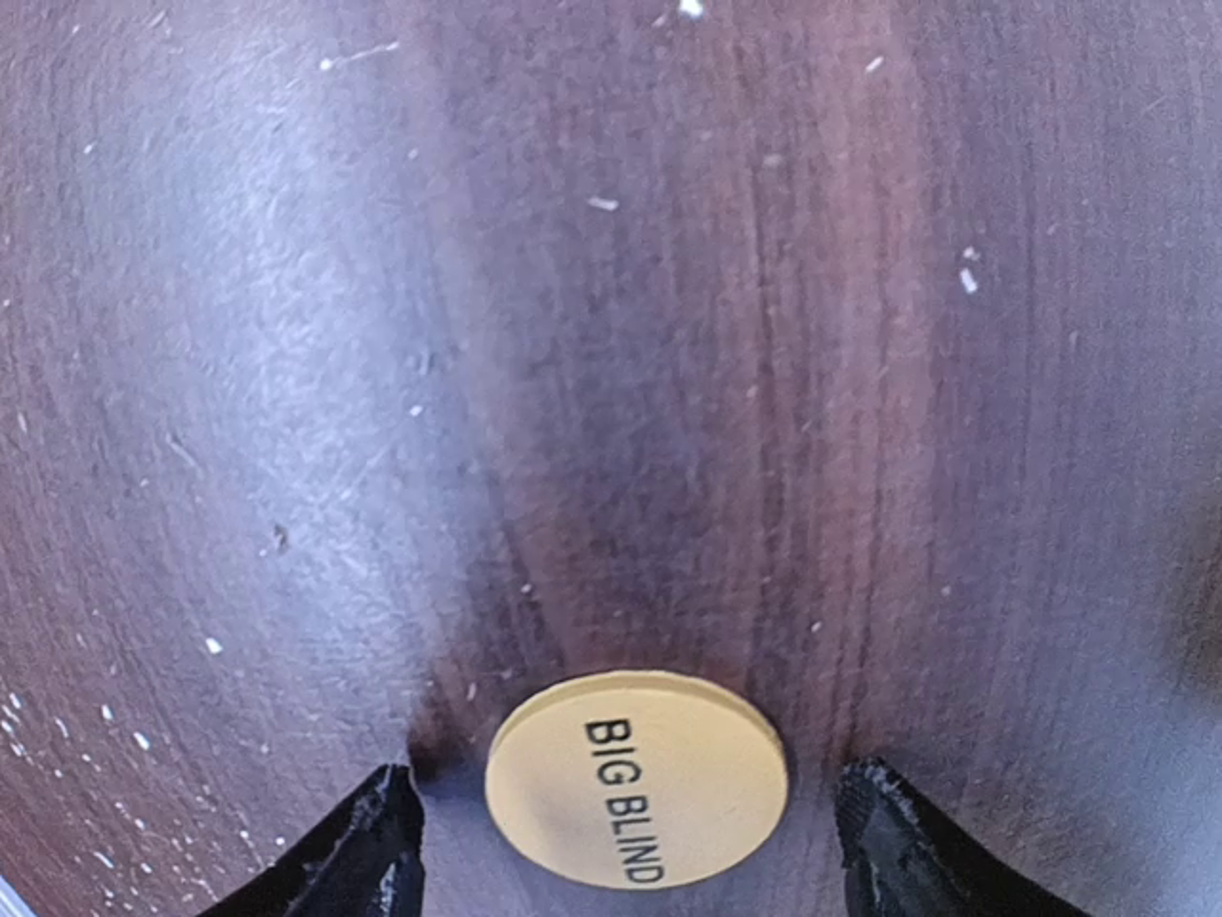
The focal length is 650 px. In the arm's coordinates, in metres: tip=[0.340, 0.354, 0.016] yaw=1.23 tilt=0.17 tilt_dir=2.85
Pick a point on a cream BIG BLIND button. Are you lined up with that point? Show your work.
Cream BIG BLIND button: pixel (631, 778)
Going straight down, the gripper lands at: (631, 800)
Offset right in the image ≈ 0.000 m
Offset up in the image ≈ 0.006 m
Image right, in the arm's axes = (cos(yaw), sin(yaw)) = (cos(1.23), sin(1.23)) = (0.334, 0.942)
Image up, in the arm's axes = (-sin(yaw), cos(yaw)) = (-0.942, 0.334)
Move = offset right · image right + offset up · image up = 0.000 · (0.334, 0.942) + 0.006 · (-0.942, 0.334) = (-0.006, 0.002) m
Target = tip + move = (0.340, 0.354) + (-0.006, 0.002) = (0.334, 0.356) m
Distance to move = √((-0.006)² + 0.002²) = 0.006 m
Lined up (within 0.02 m)? 0.006 < 0.02, so yes
